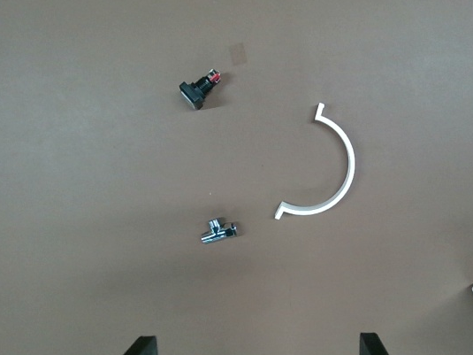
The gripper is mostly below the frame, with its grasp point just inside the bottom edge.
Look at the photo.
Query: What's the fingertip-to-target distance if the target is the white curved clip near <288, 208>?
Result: It measures 40.1 cm.
